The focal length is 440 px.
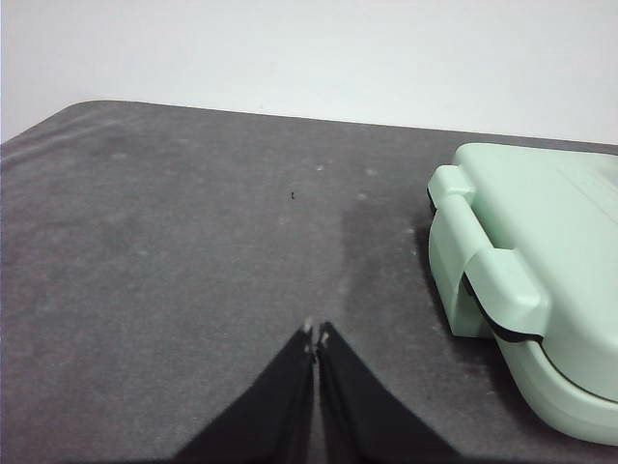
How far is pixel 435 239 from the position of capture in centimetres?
32.8

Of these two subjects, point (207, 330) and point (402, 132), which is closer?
point (207, 330)

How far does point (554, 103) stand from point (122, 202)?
645 millimetres

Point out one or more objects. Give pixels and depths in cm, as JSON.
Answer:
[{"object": "flat mint-green hinged grill plate", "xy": [541, 251], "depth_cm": 24.2}]

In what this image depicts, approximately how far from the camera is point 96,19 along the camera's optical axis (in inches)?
24.45

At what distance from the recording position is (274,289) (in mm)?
327

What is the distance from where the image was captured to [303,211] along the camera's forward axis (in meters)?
0.43

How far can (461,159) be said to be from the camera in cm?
36.6

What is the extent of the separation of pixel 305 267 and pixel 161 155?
270 millimetres

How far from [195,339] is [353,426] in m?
0.23

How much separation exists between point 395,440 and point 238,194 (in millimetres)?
402

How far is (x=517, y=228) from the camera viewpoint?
0.27 m

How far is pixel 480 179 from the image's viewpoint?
326mm

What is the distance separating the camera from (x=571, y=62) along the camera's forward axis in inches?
25.95

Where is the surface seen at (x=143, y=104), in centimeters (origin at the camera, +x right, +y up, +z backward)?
(-26.9, 19.8, -68.6)

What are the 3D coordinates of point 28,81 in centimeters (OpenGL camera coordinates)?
(-43.7, 22.8, -66.7)

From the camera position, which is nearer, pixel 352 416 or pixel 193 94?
pixel 352 416

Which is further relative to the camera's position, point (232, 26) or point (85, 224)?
point (232, 26)
